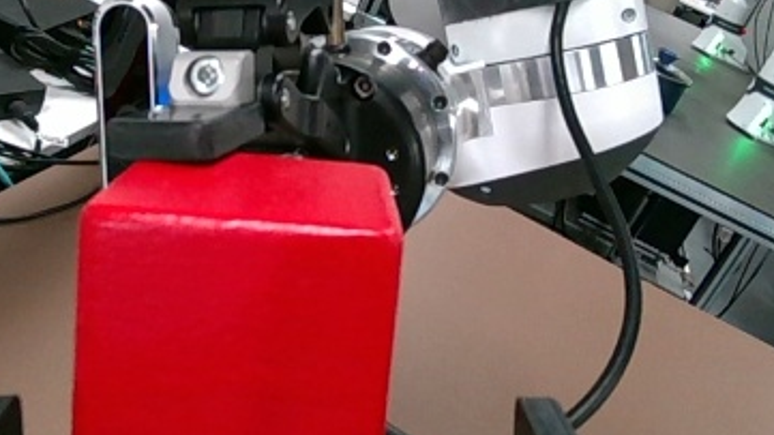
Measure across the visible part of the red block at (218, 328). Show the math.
Physical span ≈ 7.2 cm
Edge pixels: (75, 315), (393, 344)
Span in the image = √((393 − 75)² + (344 − 315)²) = 319 px
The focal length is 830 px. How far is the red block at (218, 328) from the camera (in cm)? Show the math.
Depth = focal length × physical span / span in the image = 830 × 7.2 / 319 = 18.7 cm
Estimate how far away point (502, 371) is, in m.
0.85
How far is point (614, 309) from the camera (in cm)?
107.7
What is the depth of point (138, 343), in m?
0.19
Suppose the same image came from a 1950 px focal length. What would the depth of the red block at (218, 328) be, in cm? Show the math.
Depth = focal length × physical span / span in the image = 1950 × 7.2 / 319 = 44.0 cm
